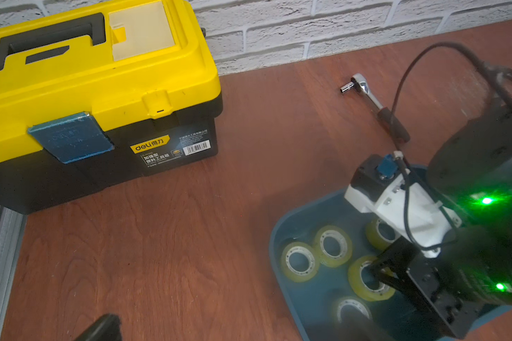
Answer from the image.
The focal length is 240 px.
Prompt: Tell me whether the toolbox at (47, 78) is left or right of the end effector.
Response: left

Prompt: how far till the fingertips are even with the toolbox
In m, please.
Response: 0.206

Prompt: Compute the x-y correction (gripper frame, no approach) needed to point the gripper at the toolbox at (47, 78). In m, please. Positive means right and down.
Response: [-0.195, -0.070]

